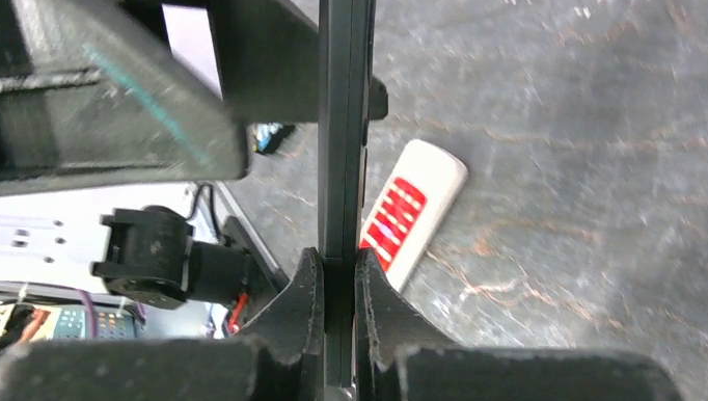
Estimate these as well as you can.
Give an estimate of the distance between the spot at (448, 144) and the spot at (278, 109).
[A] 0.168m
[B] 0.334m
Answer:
A
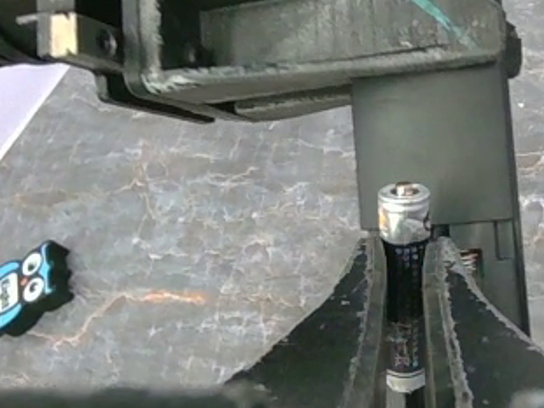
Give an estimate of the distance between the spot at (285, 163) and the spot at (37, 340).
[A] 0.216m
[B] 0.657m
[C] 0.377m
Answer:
A
